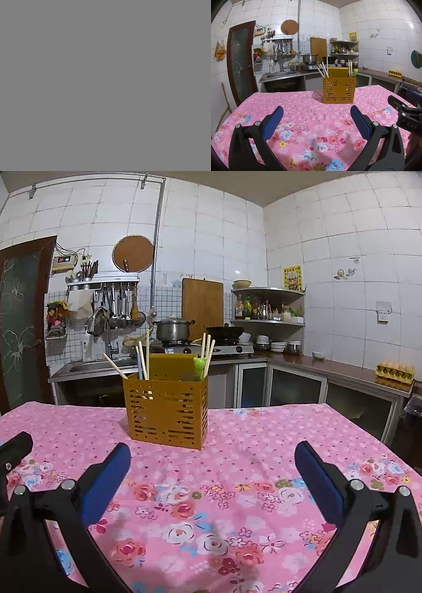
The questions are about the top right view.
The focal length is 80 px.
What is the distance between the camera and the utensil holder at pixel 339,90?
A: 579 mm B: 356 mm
B
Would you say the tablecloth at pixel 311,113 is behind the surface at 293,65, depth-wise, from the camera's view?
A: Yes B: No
B
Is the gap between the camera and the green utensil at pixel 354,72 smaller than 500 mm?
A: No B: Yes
B
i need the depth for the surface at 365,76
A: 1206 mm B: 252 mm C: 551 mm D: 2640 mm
A
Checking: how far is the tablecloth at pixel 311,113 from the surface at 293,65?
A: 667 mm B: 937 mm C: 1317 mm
C
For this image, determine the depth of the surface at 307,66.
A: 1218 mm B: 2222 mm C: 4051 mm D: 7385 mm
A
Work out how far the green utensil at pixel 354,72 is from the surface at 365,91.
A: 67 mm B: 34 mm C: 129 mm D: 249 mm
D
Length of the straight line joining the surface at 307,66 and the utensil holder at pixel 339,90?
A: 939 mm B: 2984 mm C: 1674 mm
A
